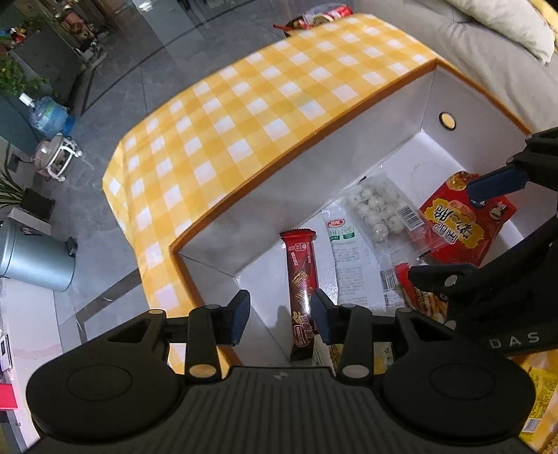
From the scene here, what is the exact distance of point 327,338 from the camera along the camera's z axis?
105 millimetres

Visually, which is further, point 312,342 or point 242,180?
point 242,180

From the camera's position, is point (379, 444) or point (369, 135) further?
point (369, 135)

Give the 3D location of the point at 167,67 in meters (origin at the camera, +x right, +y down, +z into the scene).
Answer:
(-0.693, -1.022, 1.250)

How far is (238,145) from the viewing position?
12.98 inches

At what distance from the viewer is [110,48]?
196.2cm

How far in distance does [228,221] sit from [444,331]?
15.8cm

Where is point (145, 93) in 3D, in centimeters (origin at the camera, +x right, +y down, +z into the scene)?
(-78.1, -81.6, 120.2)

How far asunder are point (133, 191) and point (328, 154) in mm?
314

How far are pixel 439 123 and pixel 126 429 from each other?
0.33 m

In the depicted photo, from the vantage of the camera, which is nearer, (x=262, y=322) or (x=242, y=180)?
(x=262, y=322)

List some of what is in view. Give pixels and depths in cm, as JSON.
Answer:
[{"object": "glossy wrapper", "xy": [301, 279], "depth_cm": 23.9}]

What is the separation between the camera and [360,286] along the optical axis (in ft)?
0.69

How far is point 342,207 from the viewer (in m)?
0.27

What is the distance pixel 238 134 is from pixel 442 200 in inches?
10.52

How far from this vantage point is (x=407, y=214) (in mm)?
217

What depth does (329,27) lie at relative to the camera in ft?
1.26

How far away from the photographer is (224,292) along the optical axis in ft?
0.72
